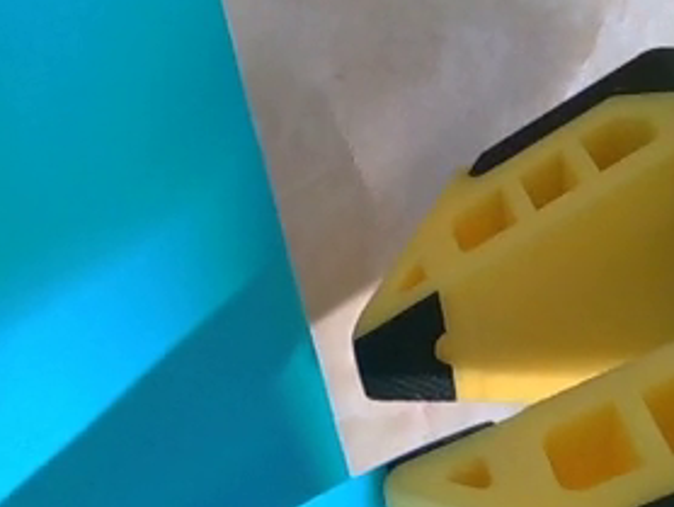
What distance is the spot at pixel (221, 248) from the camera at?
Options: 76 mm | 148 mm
148 mm
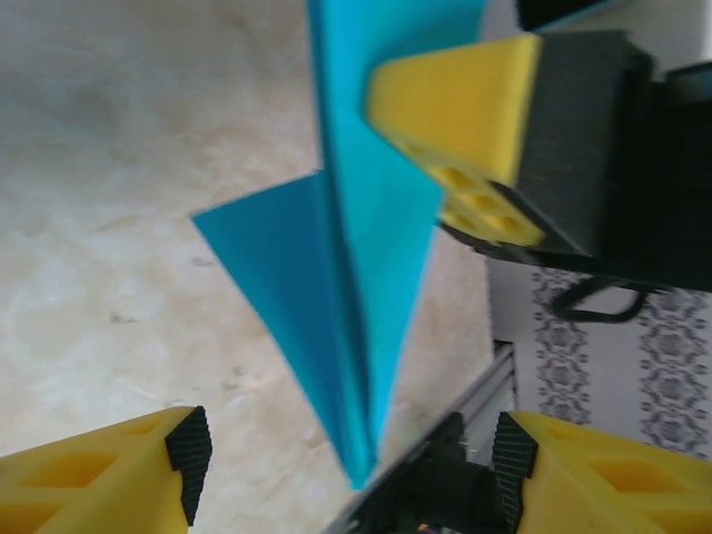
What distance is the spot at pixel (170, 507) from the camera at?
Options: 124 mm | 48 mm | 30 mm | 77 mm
77 mm
